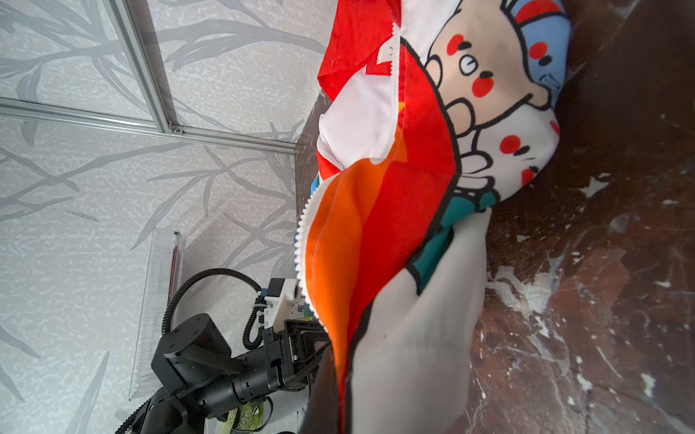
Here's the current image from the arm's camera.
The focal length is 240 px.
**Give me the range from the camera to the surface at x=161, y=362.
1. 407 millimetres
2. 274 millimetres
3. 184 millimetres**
2.

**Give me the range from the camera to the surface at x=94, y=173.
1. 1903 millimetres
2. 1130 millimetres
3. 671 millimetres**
3.

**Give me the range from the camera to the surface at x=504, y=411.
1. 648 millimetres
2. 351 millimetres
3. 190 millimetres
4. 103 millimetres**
3.

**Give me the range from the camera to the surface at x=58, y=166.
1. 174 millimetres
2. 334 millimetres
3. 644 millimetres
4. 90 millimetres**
3.

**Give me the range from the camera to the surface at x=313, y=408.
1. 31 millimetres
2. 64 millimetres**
2.

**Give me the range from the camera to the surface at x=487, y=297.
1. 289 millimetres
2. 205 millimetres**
2.

